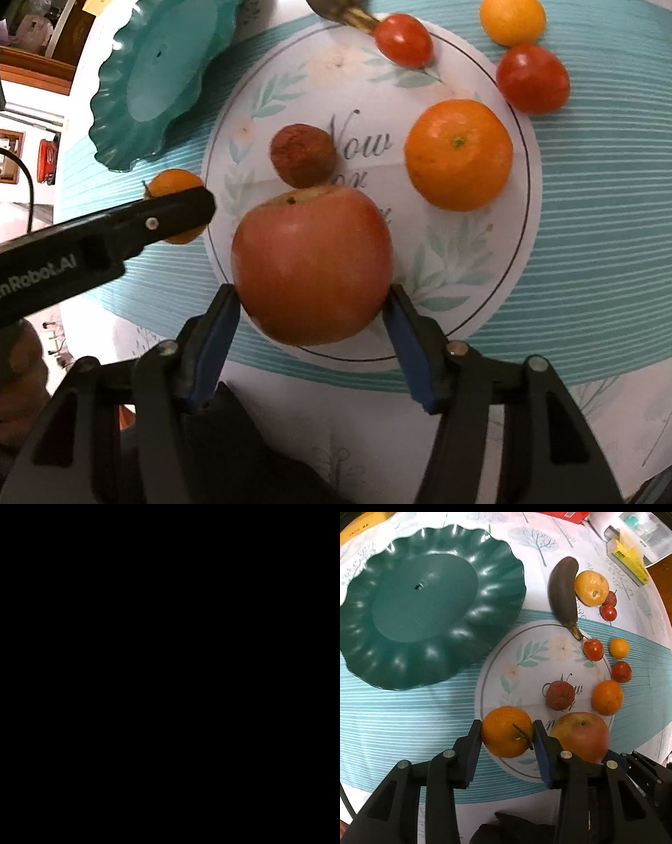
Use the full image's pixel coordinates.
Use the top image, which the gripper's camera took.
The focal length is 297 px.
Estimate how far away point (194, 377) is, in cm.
6.5
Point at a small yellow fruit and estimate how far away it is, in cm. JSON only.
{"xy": [512, 17], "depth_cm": 9.0}
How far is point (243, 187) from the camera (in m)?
0.180
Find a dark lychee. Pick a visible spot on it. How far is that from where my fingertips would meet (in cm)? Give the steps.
Where the fingertips would meet: at (313, 293), depth: about 12.9 cm
Dark lychee: at (303, 156), depth: about 13.5 cm
Forward = object depth - fingertip depth = 13.5 - 12.9 = 0.6 cm
Right of the fingertips: about -0.5 cm
Down from the fingertips: about -6.3 cm
Distance = sqrt(forward^2 + right^2 + down^2) = sqrt(0.6^2 + (-0.5)^2 + (-6.3)^2) = 6.3 cm
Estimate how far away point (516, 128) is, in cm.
11.2
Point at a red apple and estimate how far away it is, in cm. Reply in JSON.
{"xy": [313, 264], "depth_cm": 9.1}
